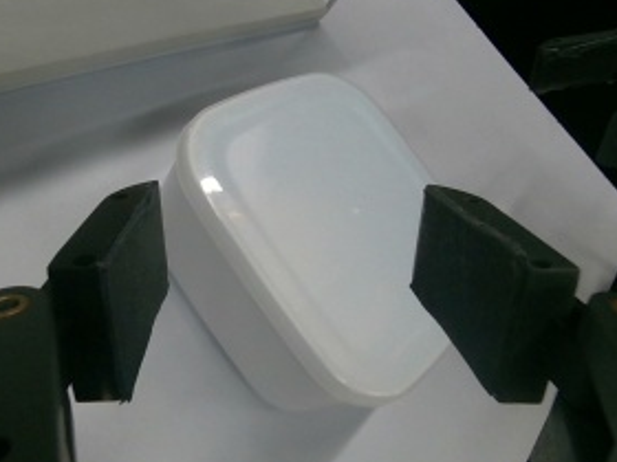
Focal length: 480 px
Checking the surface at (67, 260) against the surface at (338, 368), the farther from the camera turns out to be the surface at (338, 368).
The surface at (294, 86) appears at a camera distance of 8.0 inches.
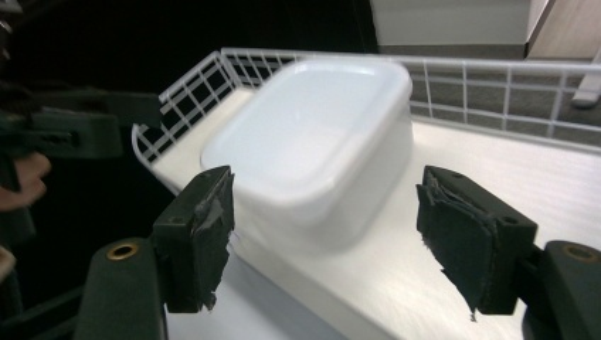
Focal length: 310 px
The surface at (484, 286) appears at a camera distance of 2.9 inches.
